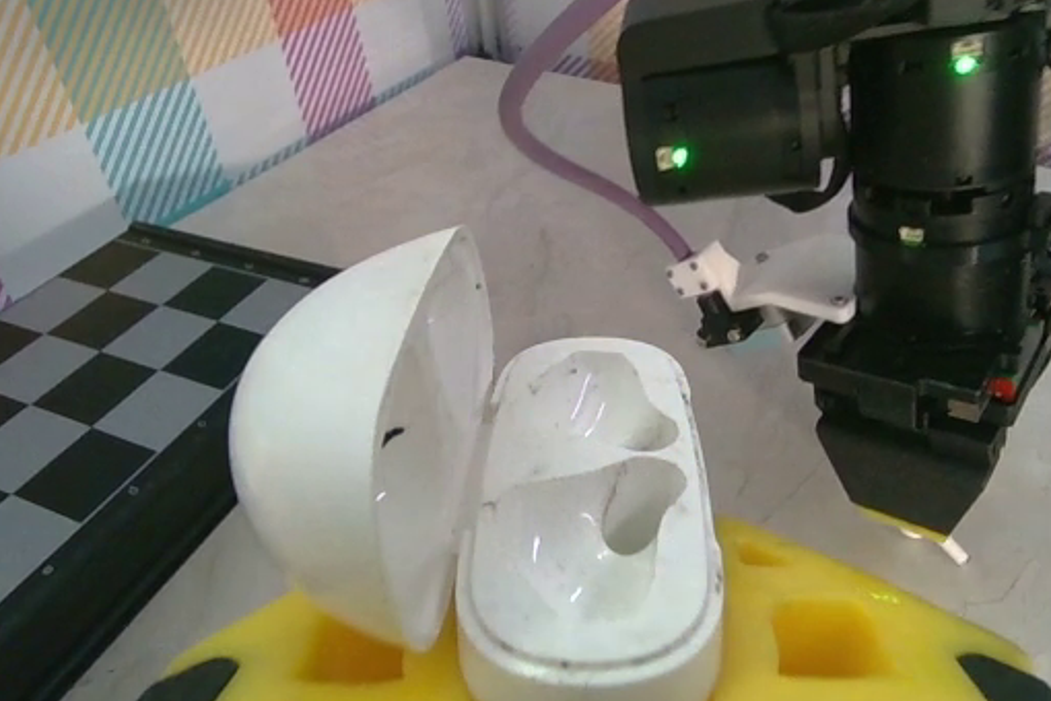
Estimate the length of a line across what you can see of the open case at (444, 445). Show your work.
True span ≈ 4.1 cm
Edges: (278, 323), (719, 646)
Span in pixels = √((719 − 278)² + (646 − 323)²) = 547 px
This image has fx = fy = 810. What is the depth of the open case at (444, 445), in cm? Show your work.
Depth = focal length × true span / span in pixels = 810 × 4.1 / 547 = 6.1 cm
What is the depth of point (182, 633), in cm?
32.0
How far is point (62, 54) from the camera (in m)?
0.518
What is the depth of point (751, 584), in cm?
7.0
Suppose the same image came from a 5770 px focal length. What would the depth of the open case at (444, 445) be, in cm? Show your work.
Depth = focal length × true span / span in pixels = 5770 × 4.1 / 547 = 43.2 cm
